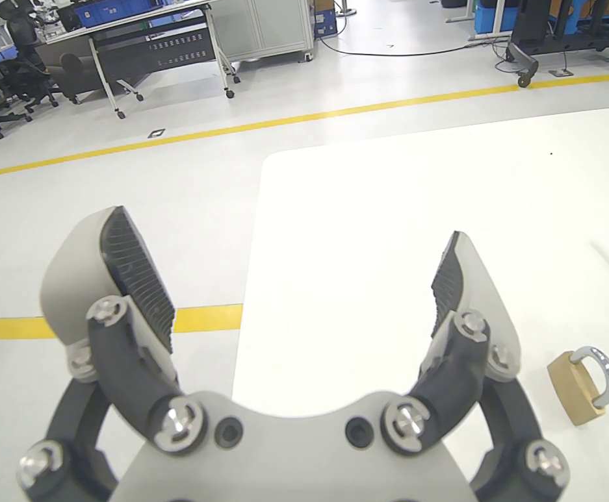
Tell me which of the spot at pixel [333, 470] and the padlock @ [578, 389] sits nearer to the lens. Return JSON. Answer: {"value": "spot at pixel [333, 470]"}
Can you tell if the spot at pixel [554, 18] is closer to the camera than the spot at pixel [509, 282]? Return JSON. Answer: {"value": false}
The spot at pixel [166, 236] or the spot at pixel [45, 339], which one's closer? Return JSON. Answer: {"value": "spot at pixel [45, 339]"}
